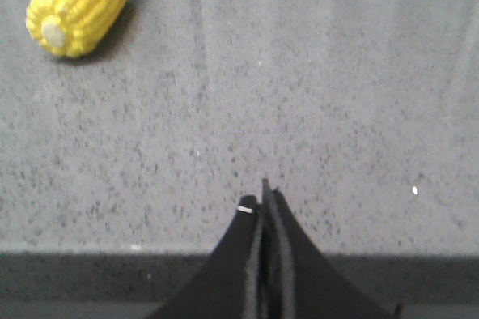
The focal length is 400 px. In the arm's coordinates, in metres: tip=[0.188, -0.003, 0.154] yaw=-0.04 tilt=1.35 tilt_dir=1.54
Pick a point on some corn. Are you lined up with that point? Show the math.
Corn: pixel (73, 11)
Where the gripper would land if it went straight down: below the picture
Error right in the picture ≈ -0.131 m
Error up in the picture ≈ 0.192 m
Picture right, in the arm's axes = (cos(yaw), sin(yaw)) = (cos(-0.04), sin(-0.04)) = (0.999, -0.040)
Picture up, in the arm's axes = (-sin(yaw), cos(yaw)) = (0.040, 0.999)
Move = error right * picture right + error up * picture up = -0.131 * (0.999, -0.040) + 0.192 * (0.040, 0.999) = (-0.123, 0.197) m
New position = tip + move = (0.188, -0.003) + (-0.123, 0.197) = (0.065, 0.194) m
Length of the move = sqrt((-0.123)^2 + 0.197^2) = 0.232 m
Lined up (within 0.02 m)? 0.232 >= 0.02, so no
